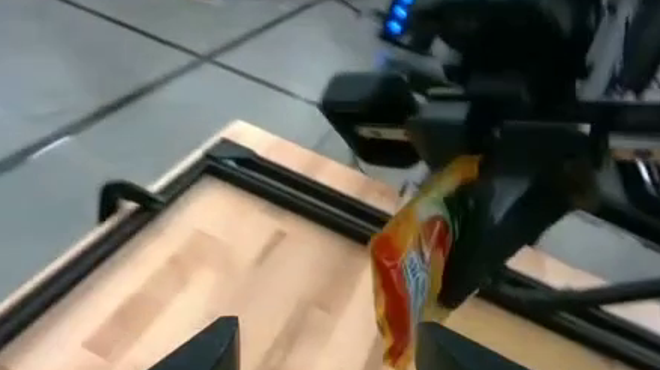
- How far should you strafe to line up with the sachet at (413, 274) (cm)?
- Right: 3.3 centimeters
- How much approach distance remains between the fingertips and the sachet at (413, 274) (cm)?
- 6.3 centimeters
